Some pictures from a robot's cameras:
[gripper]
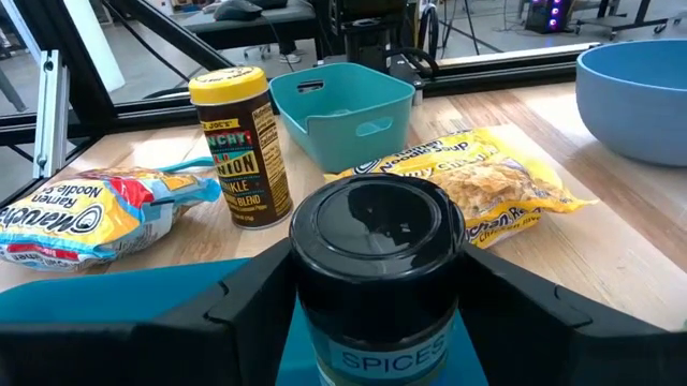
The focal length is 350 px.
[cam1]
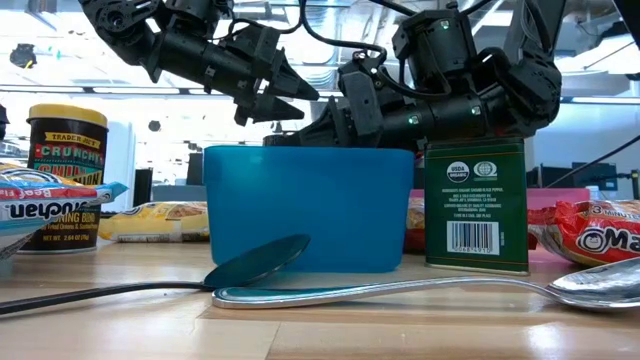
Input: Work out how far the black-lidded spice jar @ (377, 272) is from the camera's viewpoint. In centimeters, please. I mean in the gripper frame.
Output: 7.6
